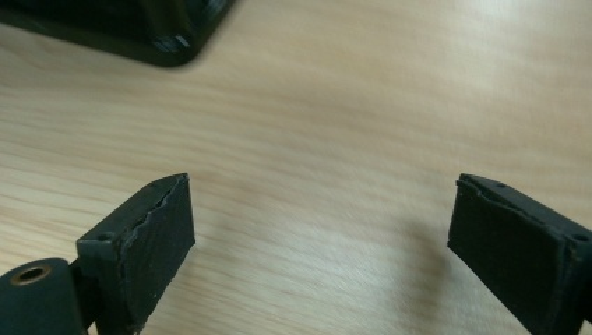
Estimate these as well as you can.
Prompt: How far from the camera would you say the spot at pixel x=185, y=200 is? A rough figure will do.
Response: 8 cm.

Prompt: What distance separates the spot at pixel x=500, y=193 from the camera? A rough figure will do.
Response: 7 cm.

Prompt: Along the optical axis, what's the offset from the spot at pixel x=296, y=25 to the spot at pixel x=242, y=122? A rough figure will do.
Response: -3 cm.

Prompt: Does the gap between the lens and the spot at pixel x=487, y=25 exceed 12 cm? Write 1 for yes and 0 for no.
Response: 1

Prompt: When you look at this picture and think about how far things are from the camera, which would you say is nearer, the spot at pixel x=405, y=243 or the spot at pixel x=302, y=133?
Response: The spot at pixel x=405, y=243.

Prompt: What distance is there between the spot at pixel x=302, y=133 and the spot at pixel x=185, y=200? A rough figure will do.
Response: 6 cm.

